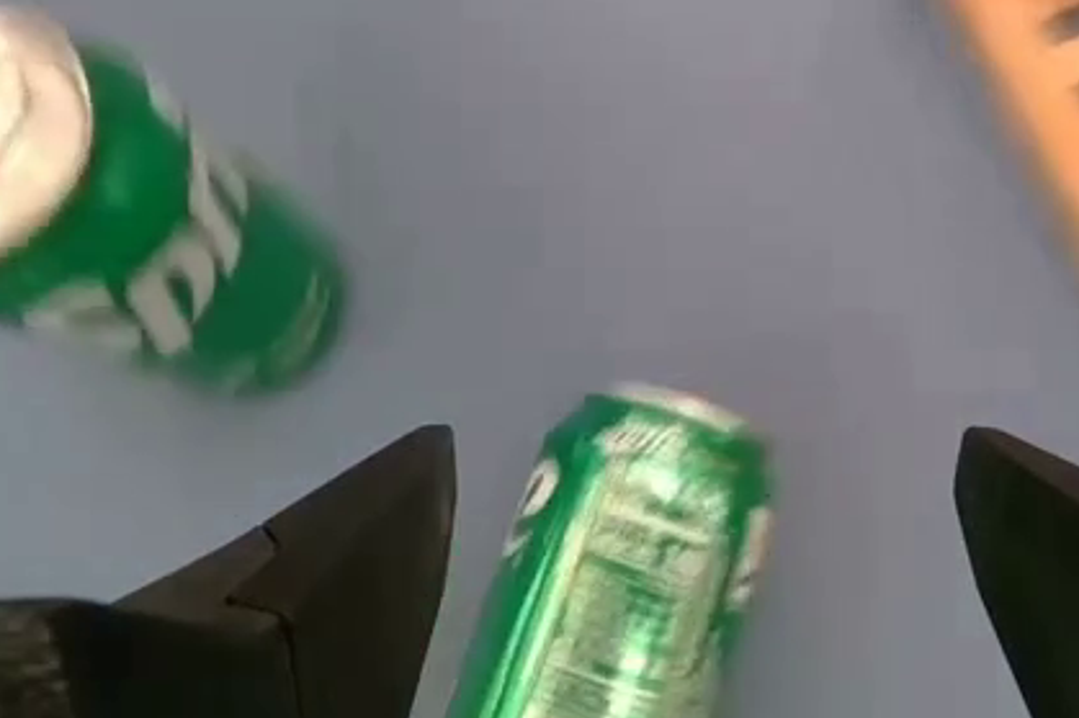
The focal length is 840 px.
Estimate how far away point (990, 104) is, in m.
0.295
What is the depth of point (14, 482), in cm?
27.2
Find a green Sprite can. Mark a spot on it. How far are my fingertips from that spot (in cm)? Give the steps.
Where the fingertips would meet: at (712, 465), depth: about 10.9 cm
Green Sprite can: at (27, 186), depth: about 16.7 cm
Forward = object depth - fingertip depth = 16.7 - 10.9 = 5.8 cm
Right of the fingertips: about -13.3 cm
Down from the fingertips: about -4.6 cm
Straight-line distance = sqrt(forward^2 + right^2 + down^2) = sqrt(5.8^2 + (-13.3)^2 + (-4.6)^2) = 15.2 cm
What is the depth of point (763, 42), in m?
0.306
